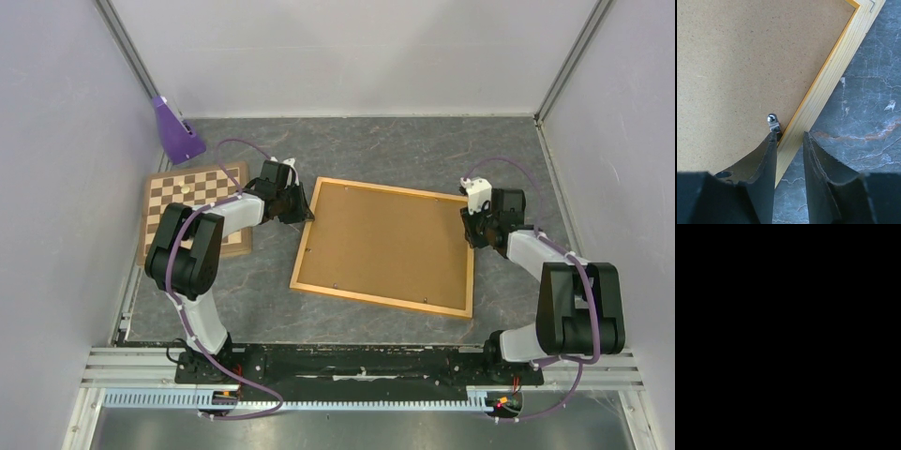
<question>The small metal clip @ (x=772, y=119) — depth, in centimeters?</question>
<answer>16.2 centimetres</answer>
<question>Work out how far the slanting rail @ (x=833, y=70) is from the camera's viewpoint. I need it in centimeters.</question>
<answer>15.0 centimetres</answer>
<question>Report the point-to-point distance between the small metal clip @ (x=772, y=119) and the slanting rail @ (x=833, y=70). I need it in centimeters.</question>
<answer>6.1 centimetres</answer>
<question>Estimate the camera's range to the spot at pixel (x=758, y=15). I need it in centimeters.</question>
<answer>14.8 centimetres</answer>
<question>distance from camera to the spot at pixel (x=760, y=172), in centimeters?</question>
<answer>7.6 centimetres</answer>
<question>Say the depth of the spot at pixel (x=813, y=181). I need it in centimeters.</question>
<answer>8.1 centimetres</answer>
